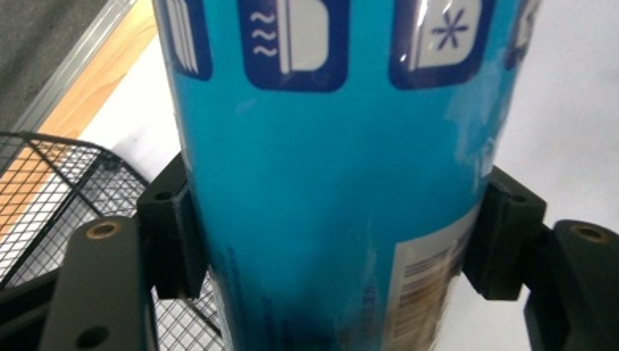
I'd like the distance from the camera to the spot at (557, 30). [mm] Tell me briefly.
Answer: Relative to the camera, the spot at (557, 30) sits at a depth of 301 mm.
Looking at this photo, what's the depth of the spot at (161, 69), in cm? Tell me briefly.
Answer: The range from the camera to the spot at (161, 69) is 34.6 cm.
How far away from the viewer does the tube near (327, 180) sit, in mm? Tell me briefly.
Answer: The tube near (327, 180) has a depth from the camera of 56 mm.
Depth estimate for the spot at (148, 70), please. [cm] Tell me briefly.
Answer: From where the picture was taken, the spot at (148, 70) is about 34.7 cm away.
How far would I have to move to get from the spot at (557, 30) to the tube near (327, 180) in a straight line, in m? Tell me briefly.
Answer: The distance of the spot at (557, 30) from the tube near (327, 180) is about 0.349 m.
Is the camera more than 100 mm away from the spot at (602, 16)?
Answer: Yep
